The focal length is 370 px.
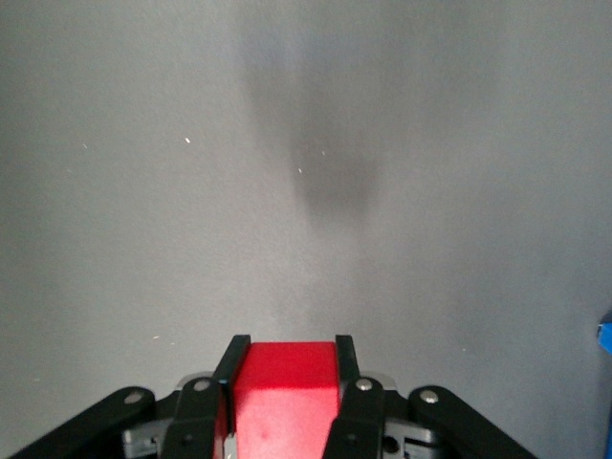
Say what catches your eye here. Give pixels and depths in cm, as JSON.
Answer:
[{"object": "red cube", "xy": [284, 394], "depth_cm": 12.2}]

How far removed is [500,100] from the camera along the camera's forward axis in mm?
218

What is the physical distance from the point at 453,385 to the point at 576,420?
0.107 m

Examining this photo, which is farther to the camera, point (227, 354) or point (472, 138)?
point (472, 138)

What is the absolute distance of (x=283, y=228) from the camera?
0.798 ft

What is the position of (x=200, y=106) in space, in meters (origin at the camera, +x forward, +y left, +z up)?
(0.219, 0.064, 0.074)

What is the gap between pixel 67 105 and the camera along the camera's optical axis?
0.219 meters

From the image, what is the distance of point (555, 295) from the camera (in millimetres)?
259

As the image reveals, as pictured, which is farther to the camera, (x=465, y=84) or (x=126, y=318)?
(x=126, y=318)

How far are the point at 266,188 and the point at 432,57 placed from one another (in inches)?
4.89

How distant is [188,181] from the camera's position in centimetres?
23.3

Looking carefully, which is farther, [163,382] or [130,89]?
[163,382]

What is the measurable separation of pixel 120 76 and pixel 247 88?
7.4 cm

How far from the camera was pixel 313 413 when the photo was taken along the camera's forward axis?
0.123 m

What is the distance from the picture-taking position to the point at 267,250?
0.248m

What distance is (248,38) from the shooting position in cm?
20.7

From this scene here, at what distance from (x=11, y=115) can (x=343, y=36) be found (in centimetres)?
20.2

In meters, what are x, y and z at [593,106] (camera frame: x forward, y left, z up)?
(0.218, -0.170, 0.074)
